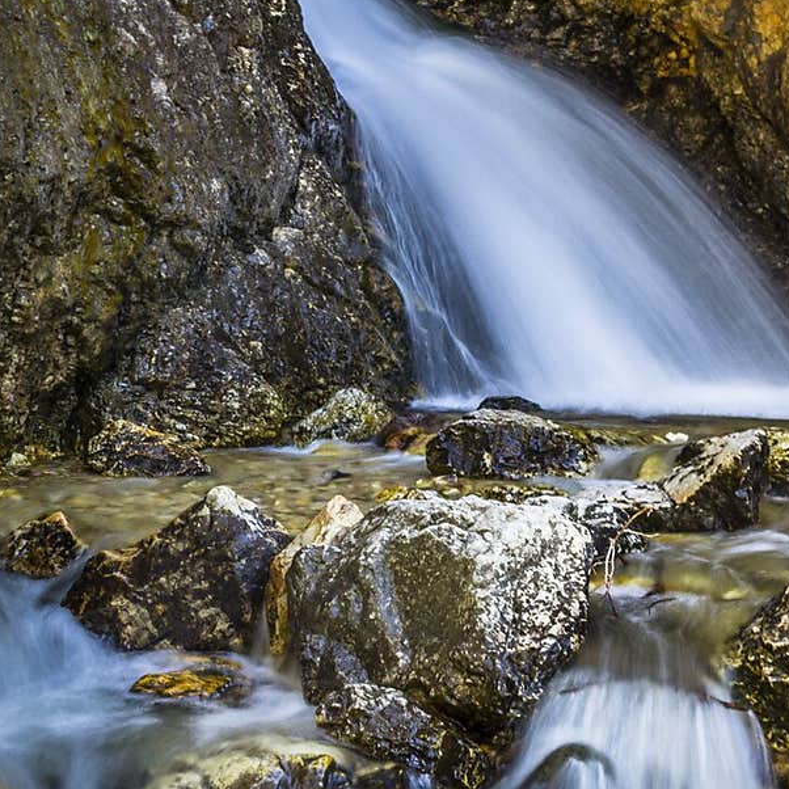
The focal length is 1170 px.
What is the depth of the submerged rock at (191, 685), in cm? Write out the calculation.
Endpoints: (133, 682), (252, 687)
Real size ≈ 37.1 cm
Size in the image = √((252 - 133)² + (687 - 682)²) = 119 px
Depth = focal length · real size / size in the image = 1170 · 37.1 / 119 = 364.8 cm
